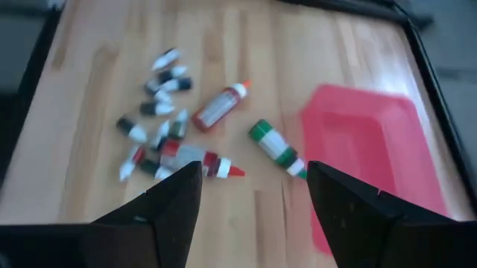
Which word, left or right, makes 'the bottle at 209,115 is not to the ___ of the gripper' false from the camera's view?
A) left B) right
A) left
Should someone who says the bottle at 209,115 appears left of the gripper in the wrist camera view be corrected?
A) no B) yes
A) no
